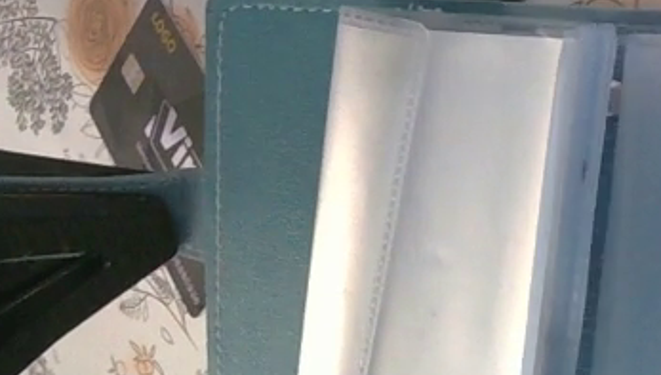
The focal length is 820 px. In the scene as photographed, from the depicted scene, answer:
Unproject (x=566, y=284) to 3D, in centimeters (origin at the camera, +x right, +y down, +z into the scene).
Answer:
(3.7, 1.5, 12.7)

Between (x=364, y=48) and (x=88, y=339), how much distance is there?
19.3cm

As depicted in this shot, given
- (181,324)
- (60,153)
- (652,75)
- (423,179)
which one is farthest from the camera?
(60,153)

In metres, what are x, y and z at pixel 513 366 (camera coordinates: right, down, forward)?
(0.033, 0.032, 0.148)

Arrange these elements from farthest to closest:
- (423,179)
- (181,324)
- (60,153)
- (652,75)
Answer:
(60,153) > (181,324) > (423,179) > (652,75)

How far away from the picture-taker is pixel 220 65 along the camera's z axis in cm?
16.2

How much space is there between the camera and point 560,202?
0.126m

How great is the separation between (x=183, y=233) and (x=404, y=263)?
0.193 feet

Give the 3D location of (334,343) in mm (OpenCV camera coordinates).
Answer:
(1, 29, 156)

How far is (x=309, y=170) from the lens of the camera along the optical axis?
157 mm

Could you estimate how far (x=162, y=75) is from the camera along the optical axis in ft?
0.822

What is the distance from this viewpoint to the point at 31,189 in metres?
0.171

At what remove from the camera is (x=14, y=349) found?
17.8cm

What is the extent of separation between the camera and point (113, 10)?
268 mm

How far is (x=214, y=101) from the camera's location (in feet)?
0.540

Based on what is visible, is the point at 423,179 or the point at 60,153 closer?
the point at 423,179

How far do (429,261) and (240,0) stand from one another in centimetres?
6.1

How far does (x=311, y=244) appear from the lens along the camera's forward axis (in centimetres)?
15.9

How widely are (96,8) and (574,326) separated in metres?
0.205

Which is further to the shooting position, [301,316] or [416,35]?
[301,316]

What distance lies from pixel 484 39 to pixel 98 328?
200mm
